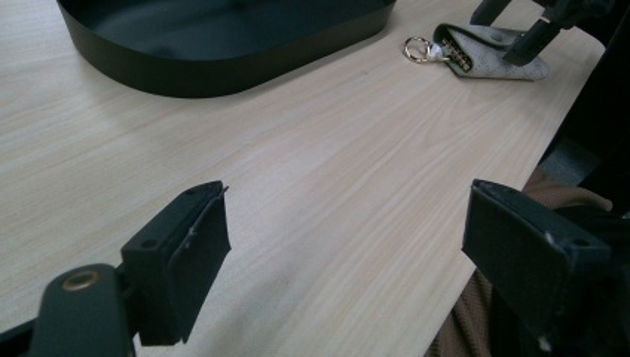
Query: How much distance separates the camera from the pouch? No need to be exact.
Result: 11 in.
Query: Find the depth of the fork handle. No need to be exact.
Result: No fork handle in view.
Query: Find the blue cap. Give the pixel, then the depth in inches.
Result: Blue cap not found.
